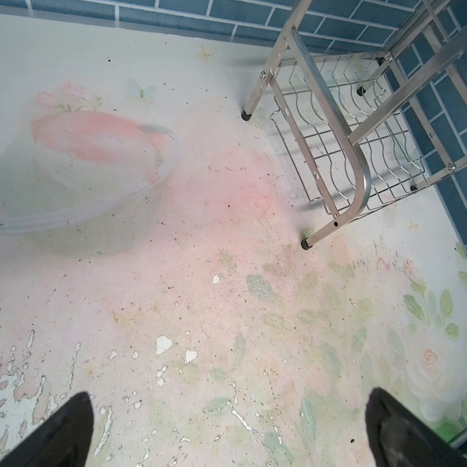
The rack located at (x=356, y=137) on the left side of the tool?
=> No.
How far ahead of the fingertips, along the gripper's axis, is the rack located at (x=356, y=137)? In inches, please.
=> About 9.9 in along the axis.
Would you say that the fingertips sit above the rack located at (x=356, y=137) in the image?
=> No.
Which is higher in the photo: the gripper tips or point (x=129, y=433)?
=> The gripper tips are higher in the photo.
